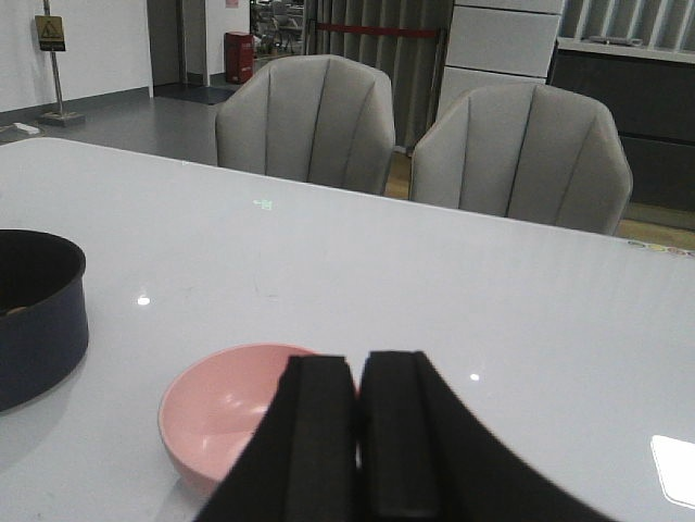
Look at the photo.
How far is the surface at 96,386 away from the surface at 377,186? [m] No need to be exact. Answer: 0.9 meters
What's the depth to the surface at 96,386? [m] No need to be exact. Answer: 0.4 meters
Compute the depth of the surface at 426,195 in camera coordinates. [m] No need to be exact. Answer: 1.2 meters
